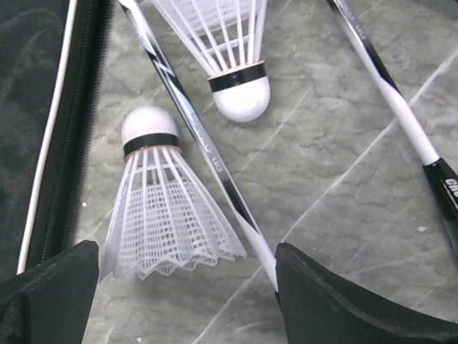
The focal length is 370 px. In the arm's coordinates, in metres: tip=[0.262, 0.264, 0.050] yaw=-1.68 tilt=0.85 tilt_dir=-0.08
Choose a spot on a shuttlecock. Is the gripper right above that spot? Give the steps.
Shuttlecock: at (170, 232)
Spot straight below the gripper: (185, 250)
Error right in the image ~ -0.004 m
Error up in the image ~ 0.009 m
Image right, in the arm's axes = (cos(yaw), sin(yaw)) = (cos(-1.68), sin(-1.68)) = (-0.109, -0.994)
Image up, in the arm's axes = (-sin(yaw), cos(yaw)) = (0.994, -0.109)
Move = error right * image right + error up * image up = -0.004 * (-0.109, -0.994) + 0.009 * (0.994, -0.109) = (0.009, 0.003) m
Target = tip + move = (0.262, 0.264) + (0.009, 0.003) = (0.271, 0.267) m
Distance to move = sqrt(0.009**2 + 0.003**2) = 0.009 m
Lined up (within 0.02 m)? 0.009 < 0.02, so yes
